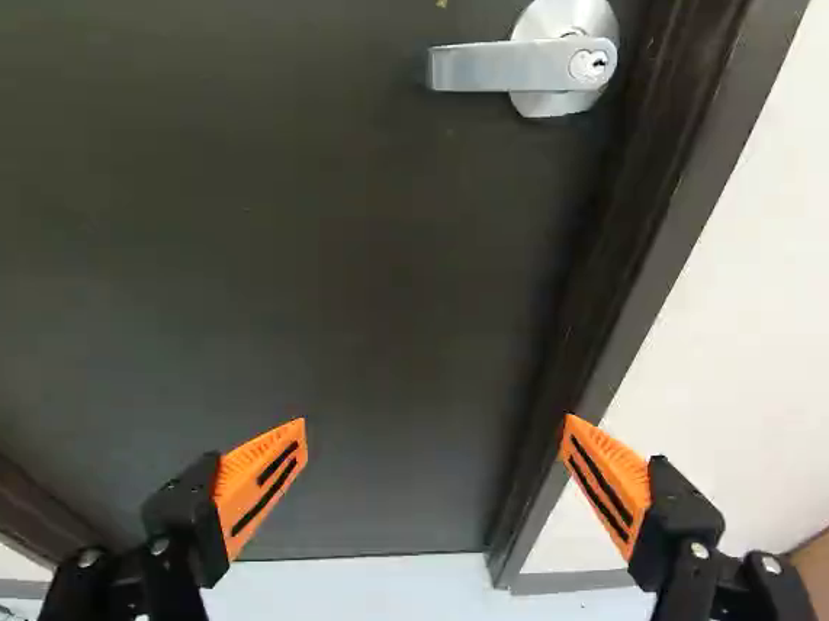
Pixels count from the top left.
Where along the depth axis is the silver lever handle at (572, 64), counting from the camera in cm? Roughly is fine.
About 22 centimetres.
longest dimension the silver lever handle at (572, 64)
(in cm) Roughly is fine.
About 12 centimetres.
